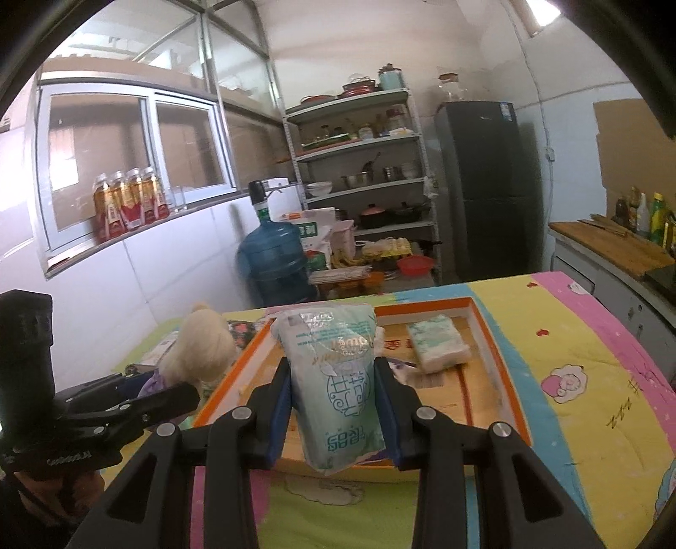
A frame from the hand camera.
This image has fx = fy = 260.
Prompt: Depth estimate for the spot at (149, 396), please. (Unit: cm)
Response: It's roughly 11.3 cm from the lens.

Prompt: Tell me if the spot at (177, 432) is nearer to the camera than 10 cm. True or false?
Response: True

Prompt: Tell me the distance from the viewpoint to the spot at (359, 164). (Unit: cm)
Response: 203.1 cm.

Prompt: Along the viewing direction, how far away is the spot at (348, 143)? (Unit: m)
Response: It's roughly 1.722 m from the lens.

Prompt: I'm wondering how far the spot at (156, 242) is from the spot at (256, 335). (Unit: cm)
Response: ~55.6 cm

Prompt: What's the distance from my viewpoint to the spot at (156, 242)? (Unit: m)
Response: Around 0.640 m.

